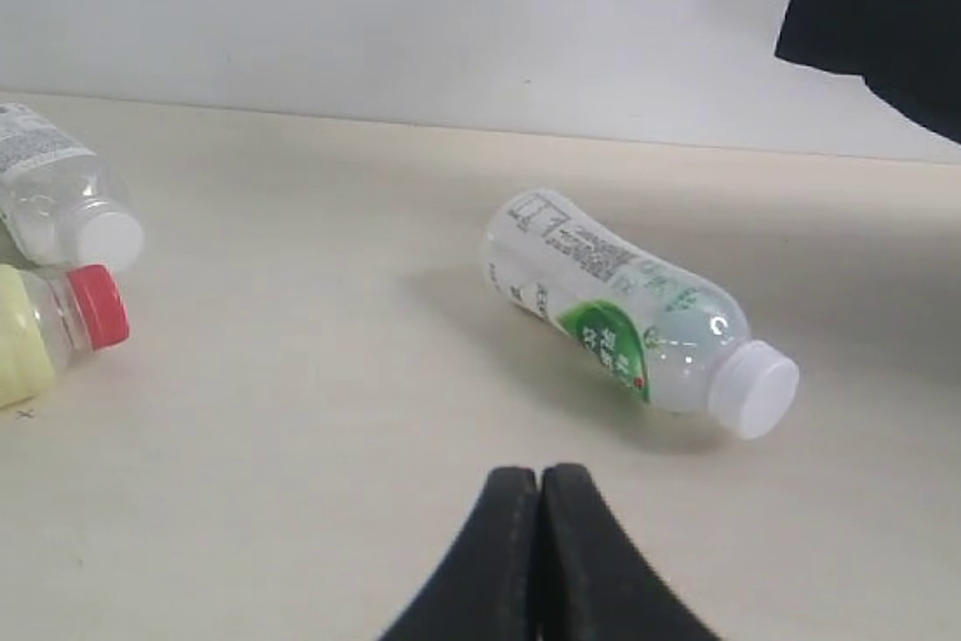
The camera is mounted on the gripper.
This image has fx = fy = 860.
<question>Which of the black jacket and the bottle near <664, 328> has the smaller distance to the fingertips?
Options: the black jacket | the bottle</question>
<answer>the bottle</answer>
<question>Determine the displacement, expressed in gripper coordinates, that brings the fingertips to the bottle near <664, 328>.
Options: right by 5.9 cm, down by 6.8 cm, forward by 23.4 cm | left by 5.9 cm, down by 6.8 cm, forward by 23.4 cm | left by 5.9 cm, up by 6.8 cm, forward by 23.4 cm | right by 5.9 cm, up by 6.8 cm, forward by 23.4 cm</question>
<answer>right by 5.9 cm, down by 6.8 cm, forward by 23.4 cm</answer>
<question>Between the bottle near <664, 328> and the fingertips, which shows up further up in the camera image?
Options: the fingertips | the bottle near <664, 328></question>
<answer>the bottle near <664, 328></answer>
